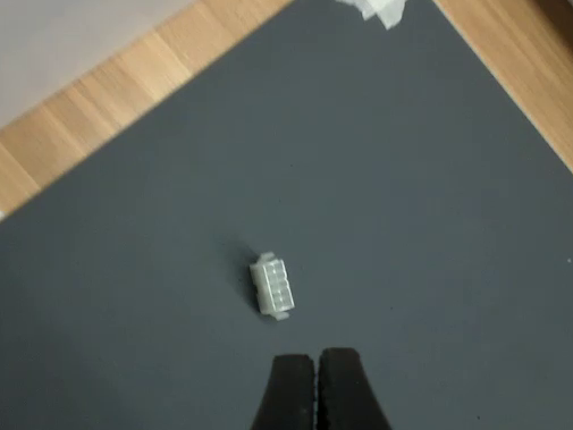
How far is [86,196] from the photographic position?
310mm

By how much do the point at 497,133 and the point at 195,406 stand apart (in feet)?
0.678

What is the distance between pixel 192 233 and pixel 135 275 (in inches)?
1.26

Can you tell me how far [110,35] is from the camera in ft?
0.979

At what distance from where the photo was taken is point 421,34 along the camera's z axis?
0.362 meters

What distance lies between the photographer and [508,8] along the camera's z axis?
37.8 cm

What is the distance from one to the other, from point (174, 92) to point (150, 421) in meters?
0.151

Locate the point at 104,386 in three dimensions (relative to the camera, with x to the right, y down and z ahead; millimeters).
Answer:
(-79, 75, 302)

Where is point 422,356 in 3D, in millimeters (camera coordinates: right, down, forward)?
(67, 70, 339)

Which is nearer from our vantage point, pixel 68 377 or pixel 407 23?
pixel 68 377

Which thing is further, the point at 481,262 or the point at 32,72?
the point at 481,262

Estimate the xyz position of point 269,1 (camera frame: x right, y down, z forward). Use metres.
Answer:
(-0.008, -0.106, 0.343)

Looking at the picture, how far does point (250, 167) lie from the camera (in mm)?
330

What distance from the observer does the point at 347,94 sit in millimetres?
347

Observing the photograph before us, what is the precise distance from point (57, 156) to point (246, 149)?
0.284ft

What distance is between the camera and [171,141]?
32.3 cm

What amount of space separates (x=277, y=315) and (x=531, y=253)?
0.140m

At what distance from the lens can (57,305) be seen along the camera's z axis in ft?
0.989

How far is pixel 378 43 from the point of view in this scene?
1.163ft

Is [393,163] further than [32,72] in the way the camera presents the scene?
Yes

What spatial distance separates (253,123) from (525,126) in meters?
0.148
